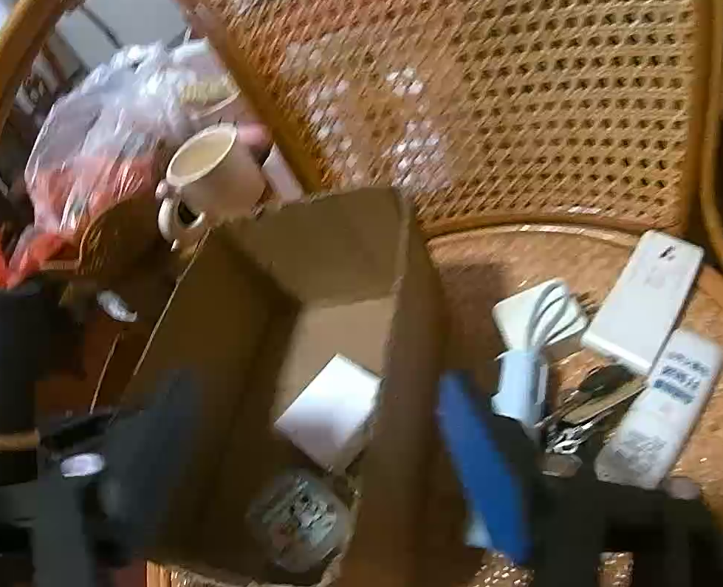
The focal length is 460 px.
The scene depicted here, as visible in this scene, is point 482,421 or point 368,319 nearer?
point 482,421

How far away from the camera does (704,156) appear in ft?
0.76

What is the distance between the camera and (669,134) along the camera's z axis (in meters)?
0.24

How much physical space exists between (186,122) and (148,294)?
27.6cm

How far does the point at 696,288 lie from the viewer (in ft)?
0.83

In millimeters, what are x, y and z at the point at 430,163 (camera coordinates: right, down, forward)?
(55, -100, 340)

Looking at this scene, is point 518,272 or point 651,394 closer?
point 651,394

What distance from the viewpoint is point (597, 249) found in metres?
0.32

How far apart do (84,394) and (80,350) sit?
0.22 meters

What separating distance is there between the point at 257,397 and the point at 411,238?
0.18 meters

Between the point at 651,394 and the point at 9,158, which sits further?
the point at 9,158

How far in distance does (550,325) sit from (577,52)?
17.4cm

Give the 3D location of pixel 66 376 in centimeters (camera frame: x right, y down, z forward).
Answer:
(-99.1, 30.5, 129.3)

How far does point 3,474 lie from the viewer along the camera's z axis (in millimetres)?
120

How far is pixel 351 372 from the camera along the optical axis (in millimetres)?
286

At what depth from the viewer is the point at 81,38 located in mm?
1805

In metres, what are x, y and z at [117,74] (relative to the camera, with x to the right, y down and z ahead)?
(-0.329, -0.296, 0.503)

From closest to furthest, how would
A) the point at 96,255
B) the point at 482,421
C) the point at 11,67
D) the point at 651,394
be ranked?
the point at 482,421 → the point at 651,394 → the point at 11,67 → the point at 96,255

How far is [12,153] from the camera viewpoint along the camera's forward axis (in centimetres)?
151.8

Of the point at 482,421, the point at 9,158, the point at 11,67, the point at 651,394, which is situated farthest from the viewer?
the point at 9,158

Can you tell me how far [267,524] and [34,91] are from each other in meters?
2.05

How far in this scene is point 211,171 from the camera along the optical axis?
1.556 feet

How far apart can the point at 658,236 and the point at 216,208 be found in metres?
0.46
